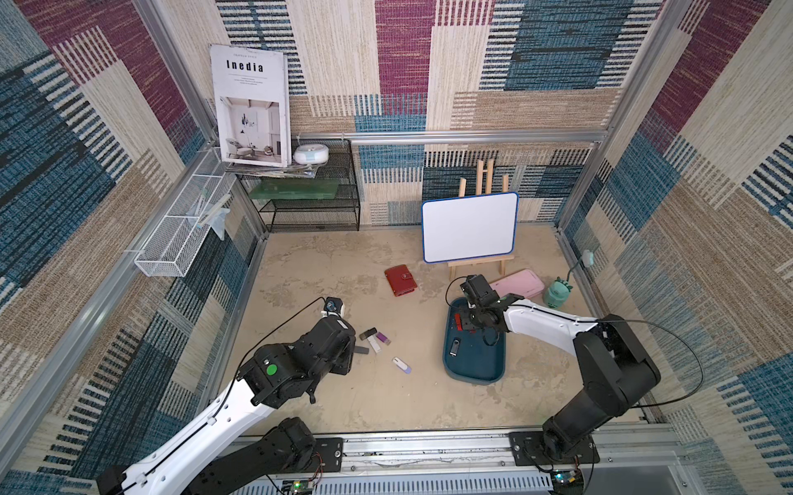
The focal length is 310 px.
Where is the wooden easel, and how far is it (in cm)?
(451, 266), 103.7 cm
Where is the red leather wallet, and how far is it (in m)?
(402, 283), 1.058 m
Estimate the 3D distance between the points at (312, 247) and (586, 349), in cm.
94.9
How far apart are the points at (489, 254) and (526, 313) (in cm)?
44.5
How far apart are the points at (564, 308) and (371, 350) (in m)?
0.626
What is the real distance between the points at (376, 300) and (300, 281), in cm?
27.7
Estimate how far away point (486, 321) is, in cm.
70.0
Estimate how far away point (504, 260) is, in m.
1.055
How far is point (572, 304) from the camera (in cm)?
100.7
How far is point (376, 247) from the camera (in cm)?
117.0
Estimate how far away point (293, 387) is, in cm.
45.8
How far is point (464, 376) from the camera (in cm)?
80.1
